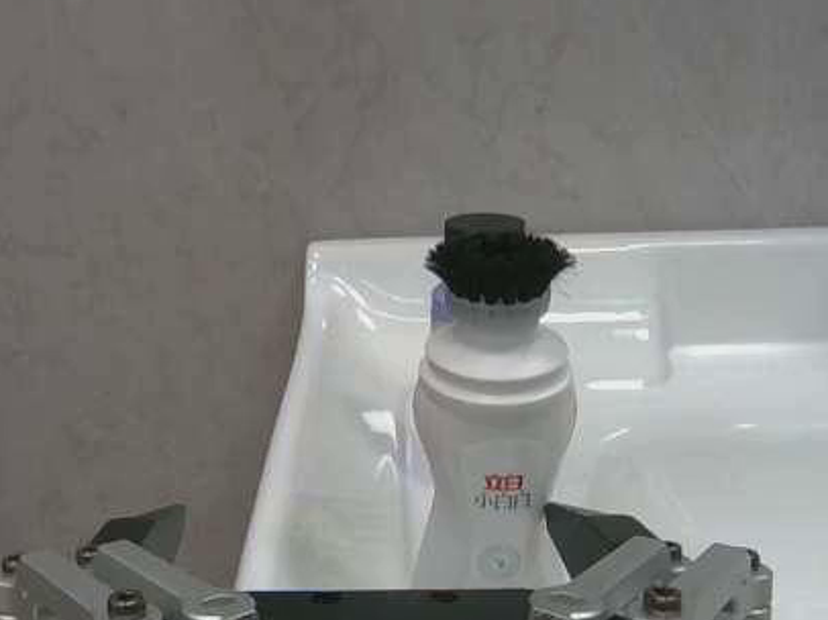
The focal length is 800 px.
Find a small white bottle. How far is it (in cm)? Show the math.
Location: (492, 396)
Opposite edges: (421, 439), (570, 439)
Apparent size = 570 − 421 = 149 px
True size ≈ 4.2 cm
Depth = focal length × true size / apparent size = 800 × 4.2 / 149 = 22.6 cm
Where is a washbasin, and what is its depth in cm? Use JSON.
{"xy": [767, 402], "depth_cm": 44.0}
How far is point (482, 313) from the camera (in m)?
0.211
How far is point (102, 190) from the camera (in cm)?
51.4
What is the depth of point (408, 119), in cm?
48.6
